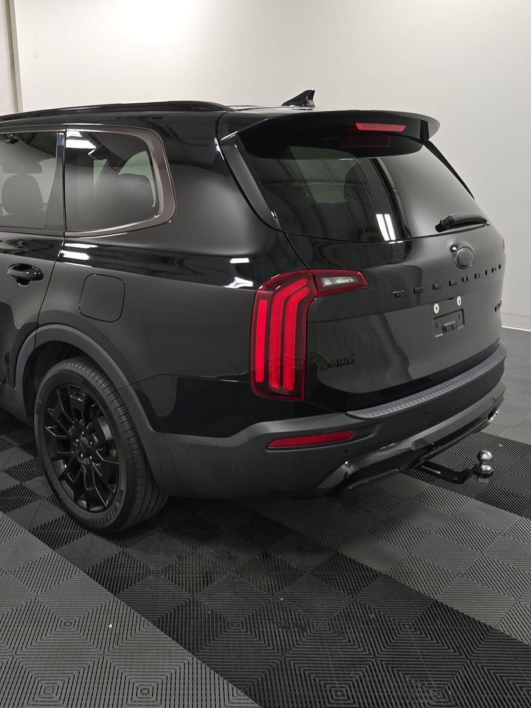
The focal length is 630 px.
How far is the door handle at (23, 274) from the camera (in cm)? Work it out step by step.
Edge pixels: (8, 268), (42, 279)
True span ≈ 14.7 cm
Apparent span = √((42 - 8)² + (279 - 268)²) = 36 px
Distance = focal length · true span / apparent span = 630 · 14.7 / 36 = 257.2 cm
